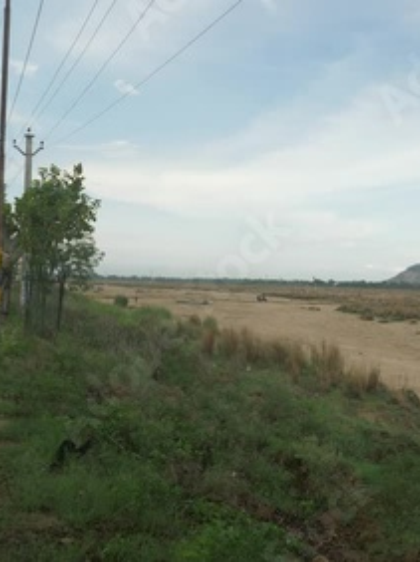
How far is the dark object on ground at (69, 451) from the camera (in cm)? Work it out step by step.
Edges: (49, 466), (94, 439)
Physical span ~ 47.1 cm
Apparent span = sqrt((94 - 49)**2 + (466 - 439)**2) = 52 px
Focal length ~ 740 px
Distance from the camera = focal length * physical span / apparent span = 740 * 47.1 / 52 = 670.3 cm
